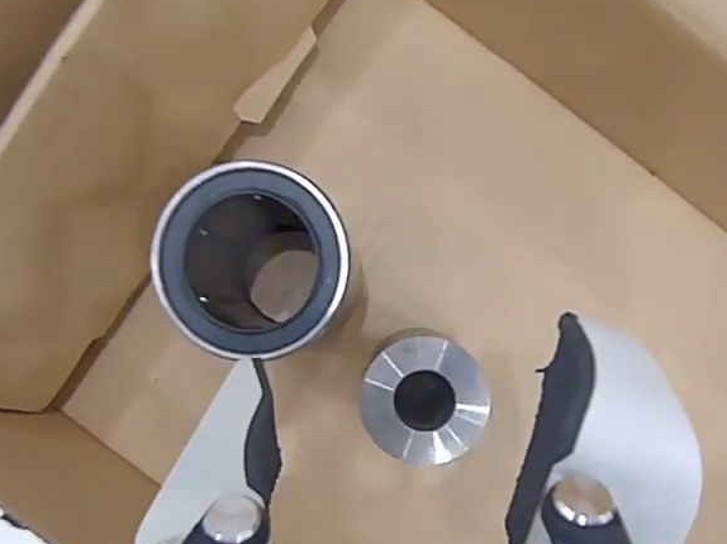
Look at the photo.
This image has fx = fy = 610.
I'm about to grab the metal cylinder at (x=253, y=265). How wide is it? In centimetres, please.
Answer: 5.0 centimetres
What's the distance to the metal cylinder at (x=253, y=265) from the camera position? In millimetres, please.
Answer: 206 millimetres
